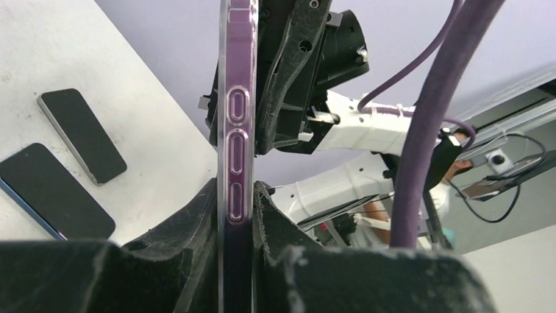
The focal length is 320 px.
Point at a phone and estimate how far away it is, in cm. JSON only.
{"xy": [32, 177], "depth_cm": 35.7}
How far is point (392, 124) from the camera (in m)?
0.40
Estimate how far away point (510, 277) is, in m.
2.10
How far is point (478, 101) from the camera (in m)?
0.81
